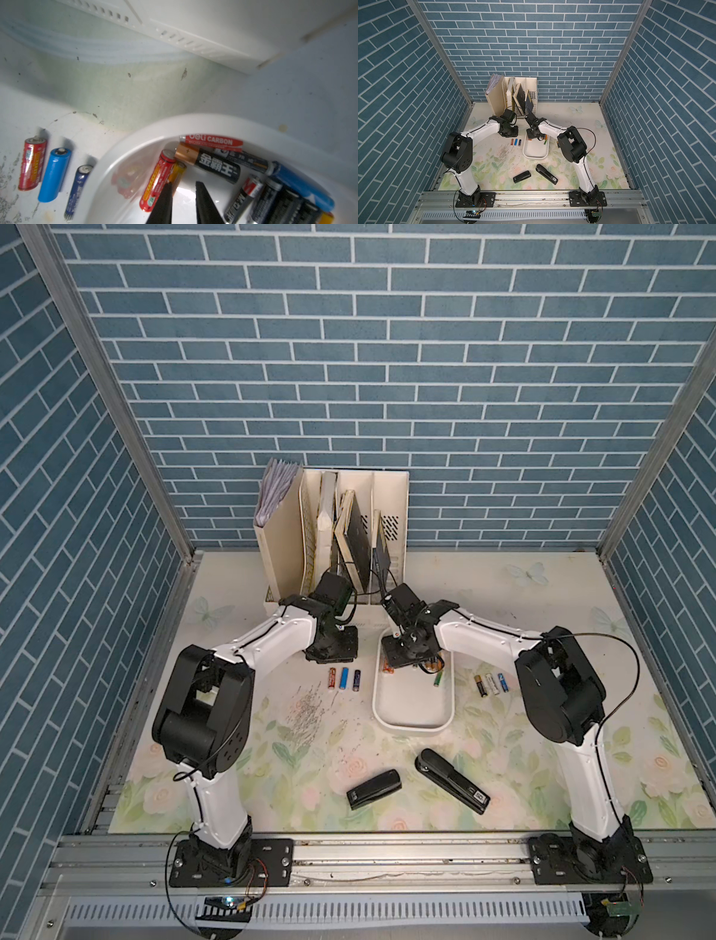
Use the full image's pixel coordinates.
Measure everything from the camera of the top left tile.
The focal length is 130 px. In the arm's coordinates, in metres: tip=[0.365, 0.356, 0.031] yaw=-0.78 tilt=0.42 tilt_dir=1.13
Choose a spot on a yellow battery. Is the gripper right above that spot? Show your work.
Yellow battery: at (177, 175)
Spot straight below the gripper: (181, 181)
Gap right in the picture ≈ -0.003 m
Gap up in the picture ≈ 0.007 m
Picture right, in the arm's axes = (cos(yaw), sin(yaw)) = (cos(-0.78), sin(-0.78)) = (0.711, -0.703)
Picture up, in the arm's axes = (-sin(yaw), cos(yaw)) = (0.703, 0.711)
Move = gap right × picture right + gap up × picture up = -0.003 × (0.711, -0.703) + 0.007 × (0.703, 0.711) = (0.003, 0.007) m
New position = tip + move = (0.365, 0.356) + (0.003, 0.007) = (0.368, 0.363) m
Distance to move = √(0.003² + 0.007²) = 0.008 m
Lined up (within 0.02 m)? 0.008 < 0.02, so yes
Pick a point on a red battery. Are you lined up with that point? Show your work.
Red battery: at (158, 180)
Spot straight below the gripper: (181, 181)
Gap right in the picture ≈ -0.017 m
Gap up in the picture ≈ 0.004 m
Picture right, in the arm's axes = (cos(yaw), sin(yaw)) = (cos(-0.78), sin(-0.78)) = (0.711, -0.703)
Picture up, in the arm's axes = (-sin(yaw), cos(yaw)) = (0.703, 0.711)
Move = gap right × picture right + gap up × picture up = -0.017 × (0.711, -0.703) + 0.004 × (0.703, 0.711) = (-0.009, 0.015) m
New position = tip + move = (0.365, 0.356) + (-0.009, 0.015) = (0.356, 0.371) m
Distance to move = √((-0.009)² + 0.015²) = 0.017 m
Lined up (within 0.02 m)? 0.017 < 0.02, so yes
